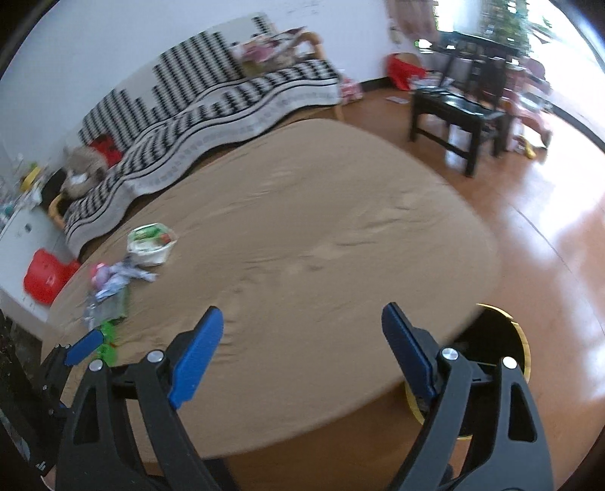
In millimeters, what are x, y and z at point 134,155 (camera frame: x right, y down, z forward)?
(-814, -444, 827)

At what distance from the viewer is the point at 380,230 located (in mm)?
252

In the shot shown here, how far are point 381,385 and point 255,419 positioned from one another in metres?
0.12

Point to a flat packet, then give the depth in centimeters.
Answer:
(110,308), 28.9 centimeters

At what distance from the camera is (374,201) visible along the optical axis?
0.28m

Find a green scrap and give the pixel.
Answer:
[107, 335]

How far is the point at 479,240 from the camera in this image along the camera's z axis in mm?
205

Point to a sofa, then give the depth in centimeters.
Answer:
(212,110), 78.8 centimeters

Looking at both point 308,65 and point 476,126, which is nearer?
point 476,126

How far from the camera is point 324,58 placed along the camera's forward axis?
2.666 ft

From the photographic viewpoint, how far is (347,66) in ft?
4.68

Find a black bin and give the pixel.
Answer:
[503,340]

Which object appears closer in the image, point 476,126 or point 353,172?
point 353,172

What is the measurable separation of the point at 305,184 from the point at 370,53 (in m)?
1.95

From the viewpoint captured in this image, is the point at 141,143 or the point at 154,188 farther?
the point at 141,143

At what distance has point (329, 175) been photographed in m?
0.34

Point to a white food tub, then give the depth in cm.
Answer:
(151, 246), 31.1 cm

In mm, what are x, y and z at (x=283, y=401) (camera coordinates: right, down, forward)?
(-18, 137, 172)

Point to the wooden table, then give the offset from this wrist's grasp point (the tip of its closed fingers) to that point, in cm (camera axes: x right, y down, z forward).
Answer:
(321,226), offset (2.1, -6.2, 15.0)

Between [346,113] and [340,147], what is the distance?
1.35 m

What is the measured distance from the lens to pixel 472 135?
69.2cm

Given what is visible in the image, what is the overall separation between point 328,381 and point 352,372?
23 mm

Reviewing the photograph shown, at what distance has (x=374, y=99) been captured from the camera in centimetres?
151.1
